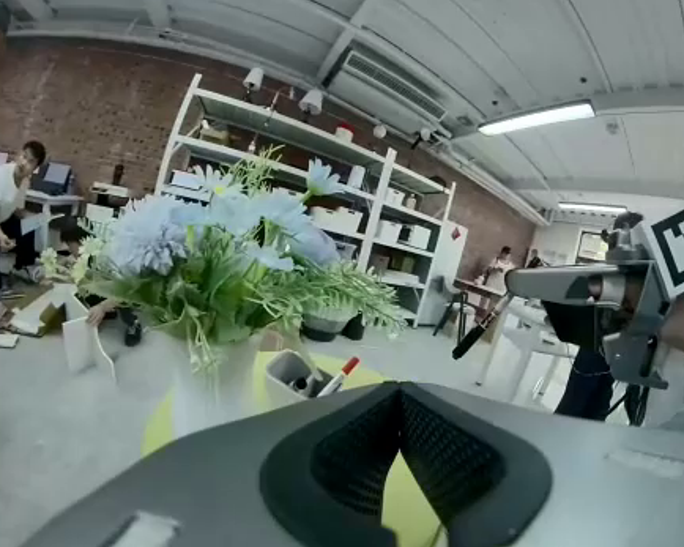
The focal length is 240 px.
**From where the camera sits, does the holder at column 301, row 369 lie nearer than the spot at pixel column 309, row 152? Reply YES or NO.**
YES

